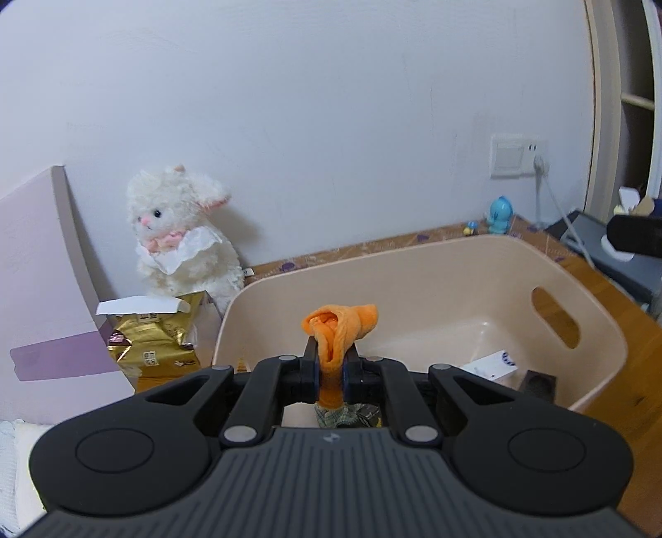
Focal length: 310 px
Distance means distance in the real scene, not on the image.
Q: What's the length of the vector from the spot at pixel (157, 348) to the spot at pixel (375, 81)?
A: 48.8 cm
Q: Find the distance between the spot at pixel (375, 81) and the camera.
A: 41.9 cm
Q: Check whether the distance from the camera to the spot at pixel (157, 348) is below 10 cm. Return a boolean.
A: False
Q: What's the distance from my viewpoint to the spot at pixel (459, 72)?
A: 42.8 cm
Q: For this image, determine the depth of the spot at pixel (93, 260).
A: 45.4 cm
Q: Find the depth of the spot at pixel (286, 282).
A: 28.0 cm
